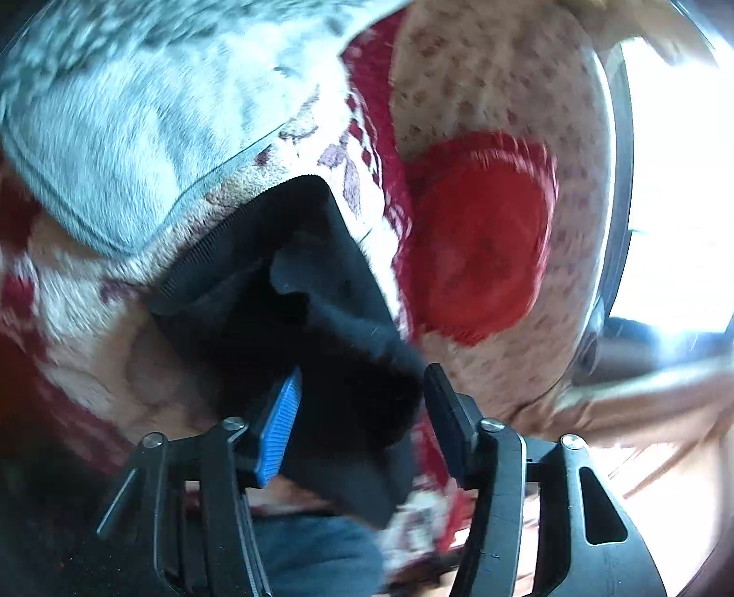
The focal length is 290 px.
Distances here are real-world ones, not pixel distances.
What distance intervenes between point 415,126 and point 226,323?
470mm

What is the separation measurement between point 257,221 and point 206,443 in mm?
106

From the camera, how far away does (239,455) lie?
0.064m

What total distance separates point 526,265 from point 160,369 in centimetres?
53.2

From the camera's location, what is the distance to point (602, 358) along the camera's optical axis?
95.1 cm

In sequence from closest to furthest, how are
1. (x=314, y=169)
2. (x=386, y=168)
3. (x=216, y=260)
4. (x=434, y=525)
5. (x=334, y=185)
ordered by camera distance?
(x=216, y=260)
(x=314, y=169)
(x=334, y=185)
(x=386, y=168)
(x=434, y=525)

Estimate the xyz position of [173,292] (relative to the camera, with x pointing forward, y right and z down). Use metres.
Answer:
(0.103, -0.083, -0.003)

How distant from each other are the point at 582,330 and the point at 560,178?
0.515m

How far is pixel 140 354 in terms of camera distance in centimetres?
10.1

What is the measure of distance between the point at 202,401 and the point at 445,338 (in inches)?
24.95

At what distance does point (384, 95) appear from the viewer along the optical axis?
30.9 centimetres

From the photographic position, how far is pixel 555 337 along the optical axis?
2.417ft

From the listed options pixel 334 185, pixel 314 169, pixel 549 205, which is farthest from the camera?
pixel 549 205

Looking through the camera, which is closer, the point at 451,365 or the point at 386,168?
the point at 386,168

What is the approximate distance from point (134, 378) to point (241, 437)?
0.268 ft

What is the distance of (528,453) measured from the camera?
0.218ft

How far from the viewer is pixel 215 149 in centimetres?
10.4

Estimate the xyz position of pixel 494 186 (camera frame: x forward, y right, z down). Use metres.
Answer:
(0.390, 0.199, -0.174)

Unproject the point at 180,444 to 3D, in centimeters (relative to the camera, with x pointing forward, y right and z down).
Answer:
(6.5, -5.6, 4.4)

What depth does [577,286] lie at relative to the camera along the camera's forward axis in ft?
2.073

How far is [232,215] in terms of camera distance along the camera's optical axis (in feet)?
0.415

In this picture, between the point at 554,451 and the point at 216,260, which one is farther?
the point at 216,260
